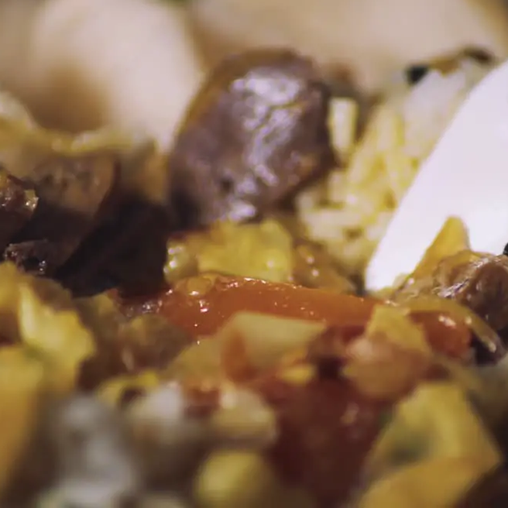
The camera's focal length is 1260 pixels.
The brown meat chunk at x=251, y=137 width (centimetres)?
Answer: 2.4 cm
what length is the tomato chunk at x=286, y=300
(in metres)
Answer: 0.047 m
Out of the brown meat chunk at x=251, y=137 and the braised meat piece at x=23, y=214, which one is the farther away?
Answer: the brown meat chunk
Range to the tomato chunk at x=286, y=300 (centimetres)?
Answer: 18.1 cm
